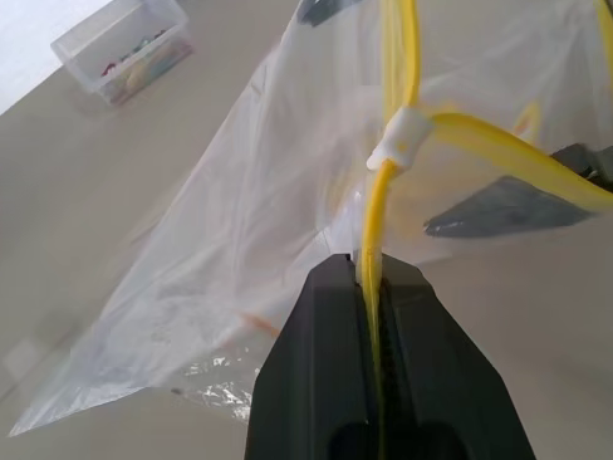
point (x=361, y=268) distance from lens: 8.0 cm
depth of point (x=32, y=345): 24.1 cm
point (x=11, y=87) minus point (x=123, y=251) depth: 48.3 cm
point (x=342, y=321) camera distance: 7.0 cm
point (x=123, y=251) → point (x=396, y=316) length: 21.1 cm
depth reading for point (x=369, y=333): 7.3 cm
